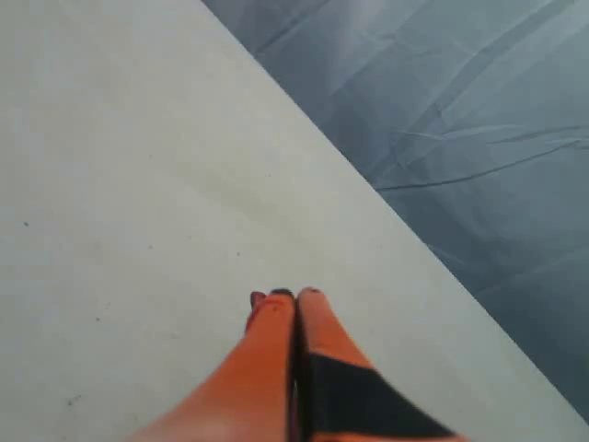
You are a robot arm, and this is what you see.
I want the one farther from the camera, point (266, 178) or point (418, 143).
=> Point (418, 143).
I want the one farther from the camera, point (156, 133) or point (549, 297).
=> Point (549, 297).
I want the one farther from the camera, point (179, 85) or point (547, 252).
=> Point (547, 252).
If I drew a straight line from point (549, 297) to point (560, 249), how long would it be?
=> Approximately 0.085 m.
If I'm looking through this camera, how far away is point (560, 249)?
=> Approximately 0.650 m.
